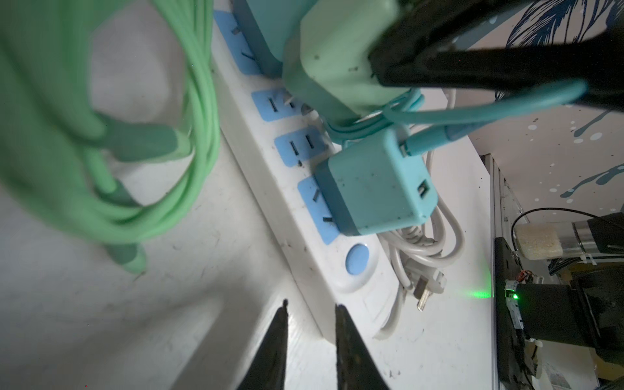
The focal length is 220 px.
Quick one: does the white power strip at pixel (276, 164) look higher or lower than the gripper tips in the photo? Higher.
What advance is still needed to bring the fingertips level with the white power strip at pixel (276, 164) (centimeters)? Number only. 3.7
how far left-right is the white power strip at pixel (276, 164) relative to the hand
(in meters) 0.017 left
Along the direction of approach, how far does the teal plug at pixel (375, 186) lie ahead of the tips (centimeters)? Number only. 2.3
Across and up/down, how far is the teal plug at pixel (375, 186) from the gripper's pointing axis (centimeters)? 2.8 right, 4.7 up
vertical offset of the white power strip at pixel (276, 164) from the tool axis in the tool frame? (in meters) 0.051 up
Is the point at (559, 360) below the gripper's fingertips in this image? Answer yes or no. Yes.
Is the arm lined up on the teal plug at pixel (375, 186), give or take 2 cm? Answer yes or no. No.
